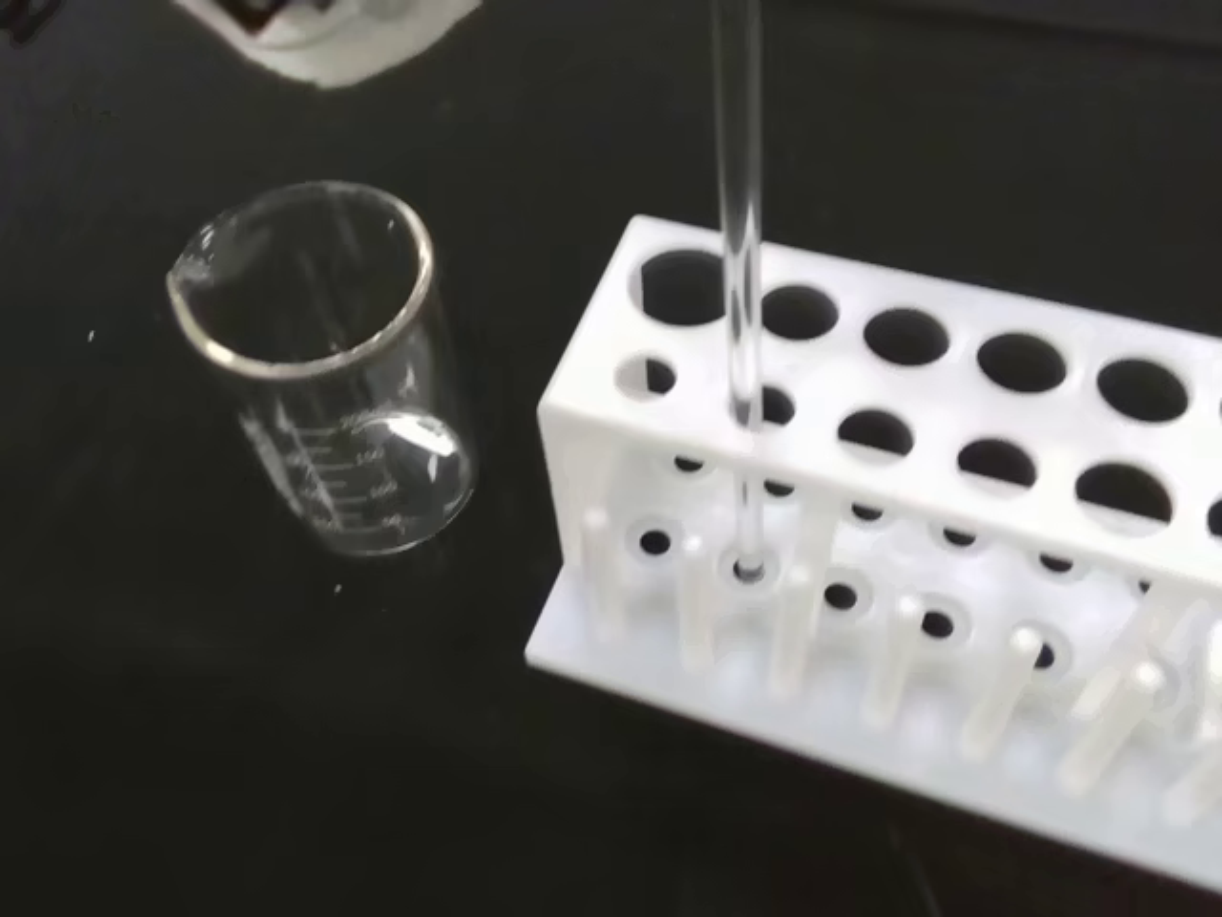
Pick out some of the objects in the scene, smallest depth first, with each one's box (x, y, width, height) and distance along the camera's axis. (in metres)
- glass stirring rod: [710, 0, 54, 583], 0.199 m
- clear glass beaker: [168, 181, 307, 375], 0.349 m
- white object: [527, 218, 695, 672], 0.353 m

